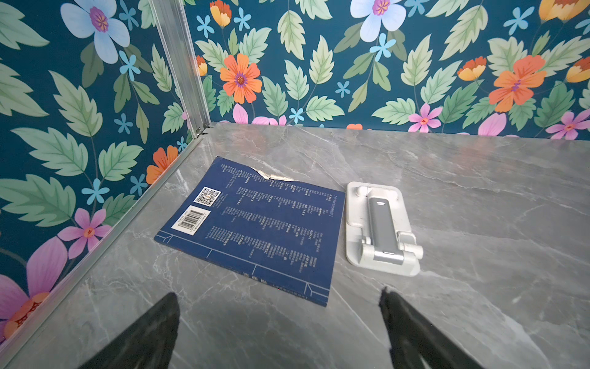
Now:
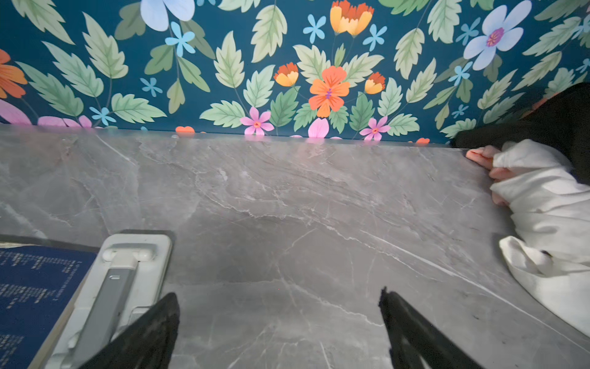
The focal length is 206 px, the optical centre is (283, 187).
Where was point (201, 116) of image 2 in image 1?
[373, 114]
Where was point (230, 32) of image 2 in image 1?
[428, 35]
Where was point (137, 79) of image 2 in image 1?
[335, 83]
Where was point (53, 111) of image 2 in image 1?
[266, 112]
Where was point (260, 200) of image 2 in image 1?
[462, 175]
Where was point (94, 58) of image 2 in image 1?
[312, 69]
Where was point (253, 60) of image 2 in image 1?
[442, 58]
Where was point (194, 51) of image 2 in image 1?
[389, 55]
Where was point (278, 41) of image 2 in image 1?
[473, 37]
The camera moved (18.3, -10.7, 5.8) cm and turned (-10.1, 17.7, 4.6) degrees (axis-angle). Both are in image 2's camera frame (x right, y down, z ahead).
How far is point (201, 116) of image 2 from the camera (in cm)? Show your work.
Match in image 1: (373, 114)
Lens distortion: small
With the camera's turn undone = (373, 114) rotated by (10.1, -17.7, -4.6) degrees = (301, 73)
Shift in x = 301 - 201 = 100 px
Pixels from centre = 301 - 283 = 18 px
Depth = (focal length * move right - pixels from centre * move ahead) / shift = (206 * 18.3 - 18 * 5.8) / 100 = (3769.8 - 104.4) / 100 = 3665.4 / 100 = 36.7 cm
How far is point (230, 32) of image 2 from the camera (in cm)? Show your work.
Match in image 1: (428, 35)
Lens distortion: small, but non-square pixels can throw off triangulation
Depth: about 28.7 cm
